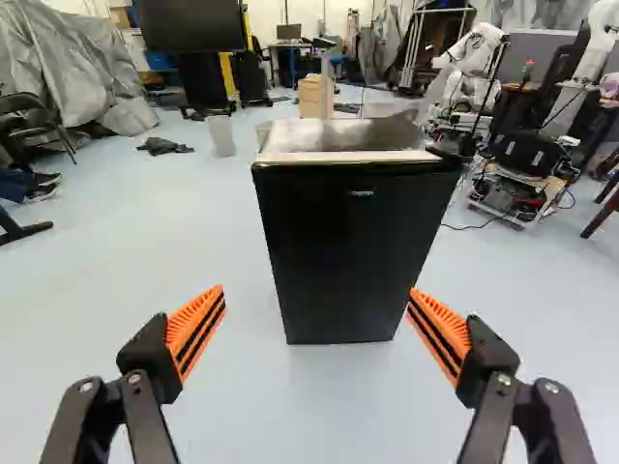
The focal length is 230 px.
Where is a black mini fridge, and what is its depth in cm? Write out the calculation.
Position in the image: (353, 242)
Edges: (265, 235), (440, 222)
Size in the image = √((440 - 265)² + (235 - 222)²) = 175 px
True size ≈ 45.6 cm
Depth = focal length · true size / size in the image = 230 · 45.6 / 175 = 59.9 cm
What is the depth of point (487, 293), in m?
1.200
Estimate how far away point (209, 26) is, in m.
3.000
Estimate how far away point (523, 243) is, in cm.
150.6
